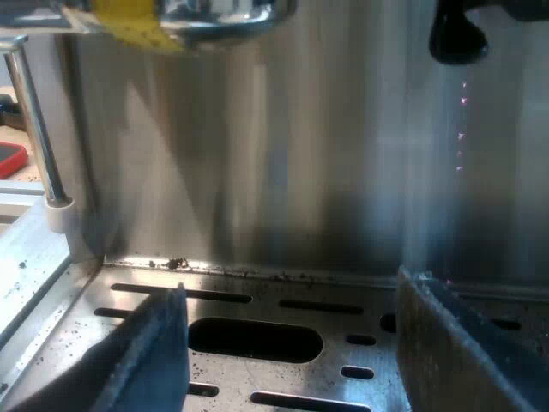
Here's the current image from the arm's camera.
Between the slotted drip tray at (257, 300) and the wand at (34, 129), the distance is 118 millimeters.
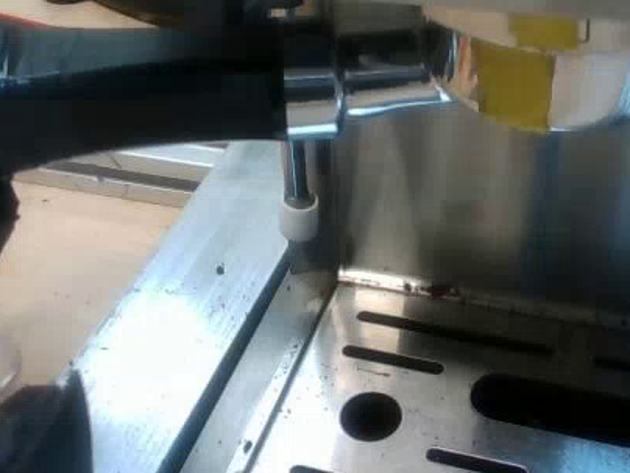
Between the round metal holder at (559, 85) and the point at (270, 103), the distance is 66 millimeters.
